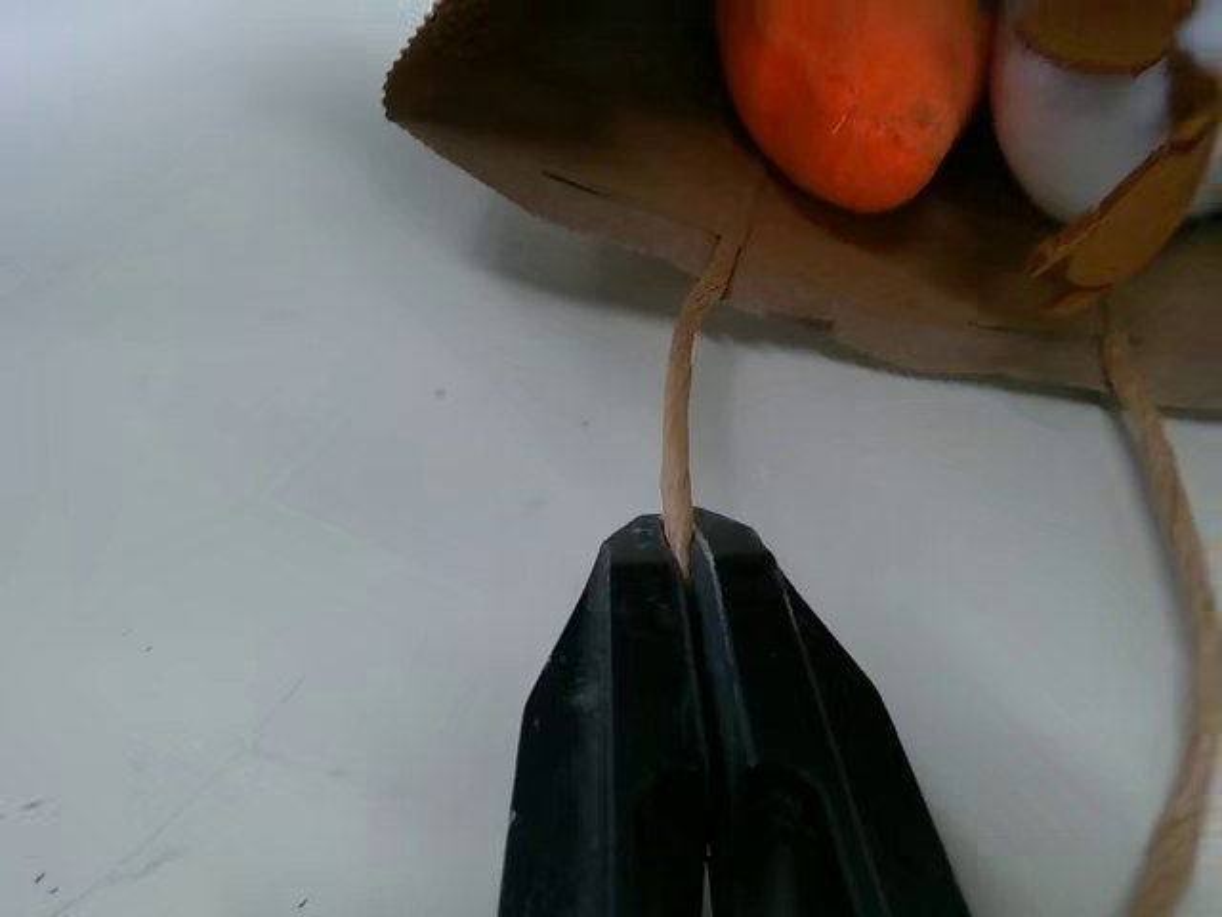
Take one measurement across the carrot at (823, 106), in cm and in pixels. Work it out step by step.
Real size ~ 3.9 cm
Opposite edges: (736, 106), (974, 106)
Apparent size = 974 - 736 = 238 px
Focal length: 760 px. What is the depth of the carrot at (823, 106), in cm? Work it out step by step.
Depth = focal length * real size / apparent size = 760 * 3.9 / 238 = 12.5 cm
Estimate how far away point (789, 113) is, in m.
0.12
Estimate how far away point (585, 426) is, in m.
0.12
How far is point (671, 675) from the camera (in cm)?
6.5
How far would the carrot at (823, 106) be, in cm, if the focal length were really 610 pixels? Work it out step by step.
Depth = focal length * real size / apparent size = 610 * 3.9 / 238 = 10.0 cm
